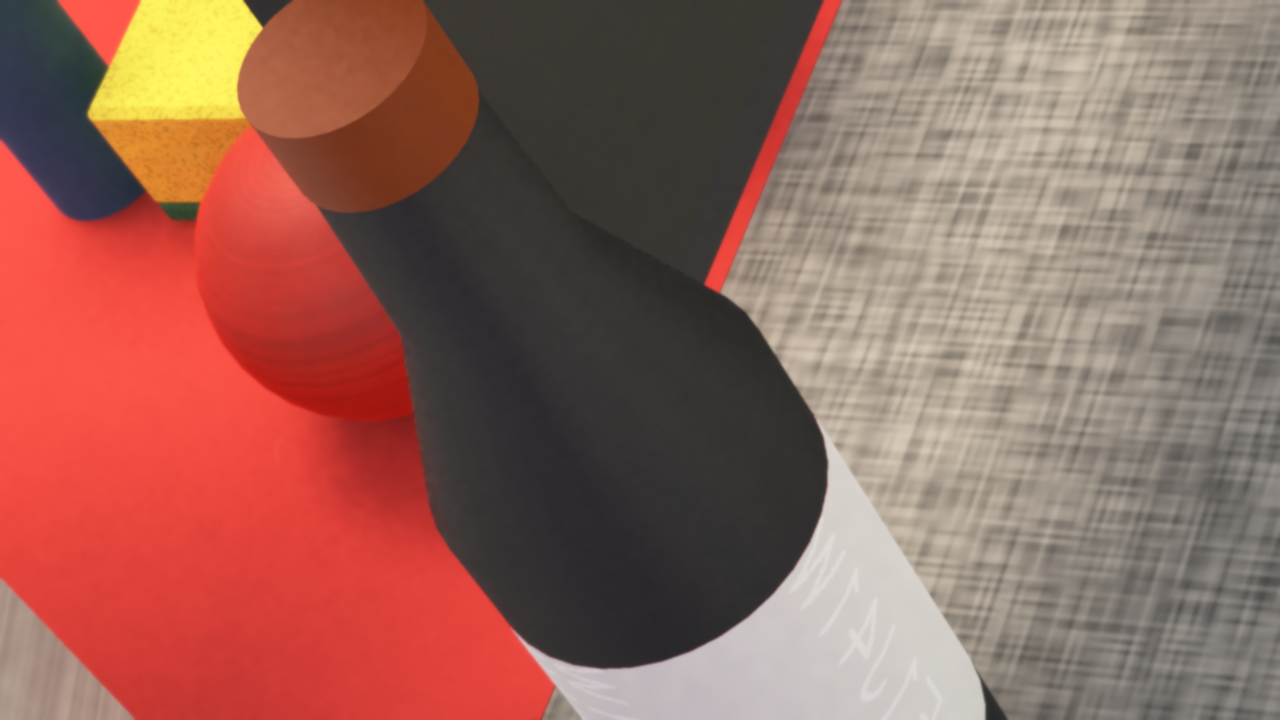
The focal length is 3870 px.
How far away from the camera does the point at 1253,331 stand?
749mm

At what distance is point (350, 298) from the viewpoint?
30.71 inches

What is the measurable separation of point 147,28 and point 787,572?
1.049 feet

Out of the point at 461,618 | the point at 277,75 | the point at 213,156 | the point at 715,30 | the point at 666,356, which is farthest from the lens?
the point at 213,156

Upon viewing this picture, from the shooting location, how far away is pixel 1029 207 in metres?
0.792

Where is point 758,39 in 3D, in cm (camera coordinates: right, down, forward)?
(2.2, -5.9, 71.0)

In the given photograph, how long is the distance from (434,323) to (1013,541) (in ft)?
0.676

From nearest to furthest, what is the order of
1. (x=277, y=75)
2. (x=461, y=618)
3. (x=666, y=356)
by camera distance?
(x=277, y=75), (x=666, y=356), (x=461, y=618)

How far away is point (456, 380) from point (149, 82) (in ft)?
1.006

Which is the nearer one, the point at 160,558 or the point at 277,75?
the point at 277,75

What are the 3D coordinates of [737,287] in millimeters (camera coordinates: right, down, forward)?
(20, -15, 812)

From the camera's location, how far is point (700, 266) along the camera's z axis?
0.698 metres

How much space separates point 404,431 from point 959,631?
14.8 cm

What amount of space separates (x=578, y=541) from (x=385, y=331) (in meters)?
0.202

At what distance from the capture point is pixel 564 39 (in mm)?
654

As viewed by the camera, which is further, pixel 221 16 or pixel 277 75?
pixel 221 16

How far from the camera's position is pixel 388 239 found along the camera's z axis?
0.554 metres

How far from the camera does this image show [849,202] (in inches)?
32.02

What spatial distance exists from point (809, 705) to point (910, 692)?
2.5cm

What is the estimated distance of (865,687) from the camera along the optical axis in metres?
0.632

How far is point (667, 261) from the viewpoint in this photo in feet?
2.254

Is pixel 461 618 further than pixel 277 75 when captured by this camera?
Yes

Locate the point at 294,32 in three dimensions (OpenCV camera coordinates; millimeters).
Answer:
(-49, -47, 551)
